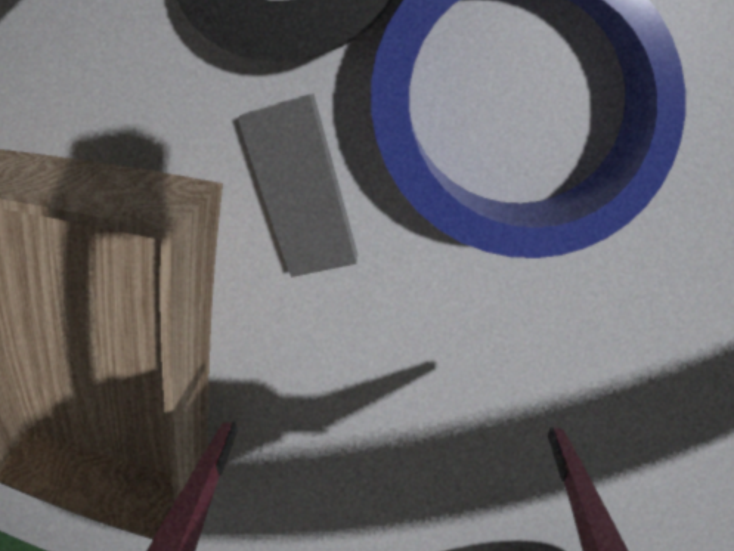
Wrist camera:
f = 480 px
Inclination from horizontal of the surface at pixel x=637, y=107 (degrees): 90
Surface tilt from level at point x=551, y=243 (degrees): 0
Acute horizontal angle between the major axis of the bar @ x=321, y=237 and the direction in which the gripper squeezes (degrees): 77
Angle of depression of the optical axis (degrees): 63
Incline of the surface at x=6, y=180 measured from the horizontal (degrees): 90
